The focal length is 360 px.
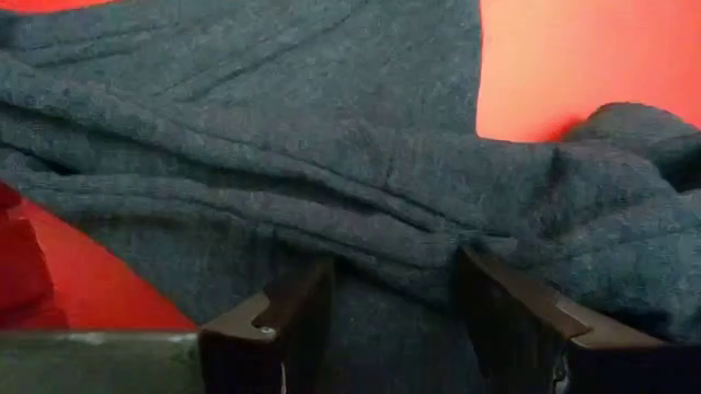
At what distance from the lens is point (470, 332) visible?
3.64 inches

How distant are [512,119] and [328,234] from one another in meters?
0.09

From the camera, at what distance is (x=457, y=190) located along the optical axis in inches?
4.38

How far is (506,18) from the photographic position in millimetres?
142

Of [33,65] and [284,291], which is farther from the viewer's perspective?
[33,65]

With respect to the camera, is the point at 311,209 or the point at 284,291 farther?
the point at 311,209

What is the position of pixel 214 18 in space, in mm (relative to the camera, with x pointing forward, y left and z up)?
(129, 51, 67)

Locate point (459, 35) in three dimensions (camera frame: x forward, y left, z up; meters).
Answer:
(0.134, -0.040, 0.063)

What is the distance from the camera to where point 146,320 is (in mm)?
111

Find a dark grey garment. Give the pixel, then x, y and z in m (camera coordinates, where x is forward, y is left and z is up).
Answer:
[274,142], at (0.114, 0.026, 0.019)

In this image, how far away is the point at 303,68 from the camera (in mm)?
128

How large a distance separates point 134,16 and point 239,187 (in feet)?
0.25

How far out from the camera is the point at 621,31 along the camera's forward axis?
0.14m

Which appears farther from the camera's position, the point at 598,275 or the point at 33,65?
the point at 33,65

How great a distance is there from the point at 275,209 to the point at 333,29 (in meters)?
0.07

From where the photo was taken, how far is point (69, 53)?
12.6 centimetres

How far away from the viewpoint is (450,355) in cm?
10.7

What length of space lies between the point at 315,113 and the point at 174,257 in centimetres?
6.6
